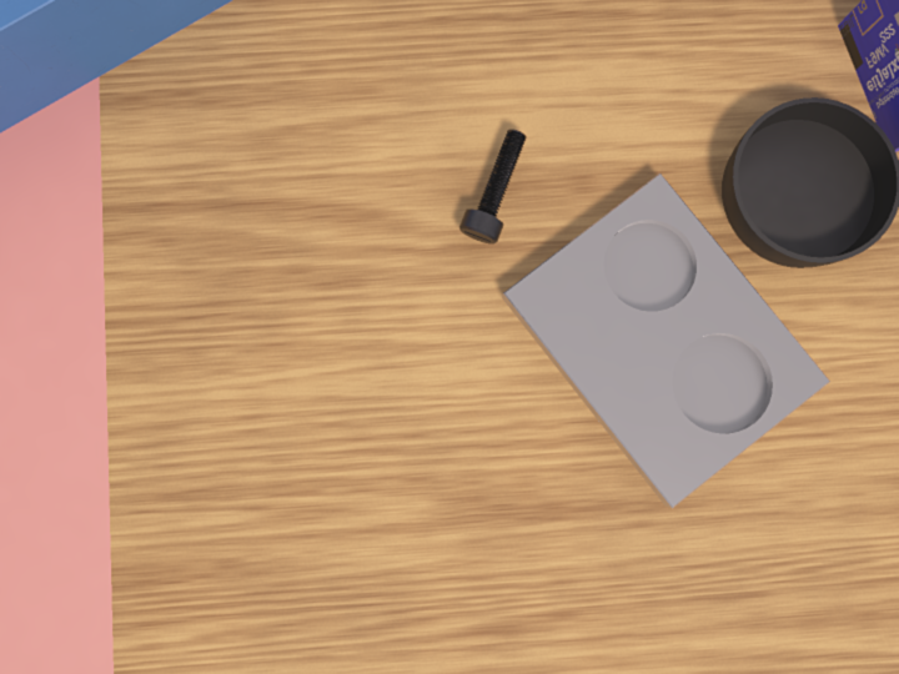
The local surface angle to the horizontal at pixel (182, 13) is 90 degrees.
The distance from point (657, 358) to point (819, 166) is 0.098m.
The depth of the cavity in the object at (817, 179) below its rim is 0.015m.
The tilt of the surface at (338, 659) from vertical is 90 degrees.
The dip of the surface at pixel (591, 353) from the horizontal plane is 0 degrees.
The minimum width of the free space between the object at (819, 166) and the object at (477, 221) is 0.075m.
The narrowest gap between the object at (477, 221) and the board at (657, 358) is 0.016m.
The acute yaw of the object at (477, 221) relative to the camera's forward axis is 17 degrees.
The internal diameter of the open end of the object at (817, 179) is 0.057m.
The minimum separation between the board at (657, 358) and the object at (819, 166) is 0.010m.
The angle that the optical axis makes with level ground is 84 degrees.
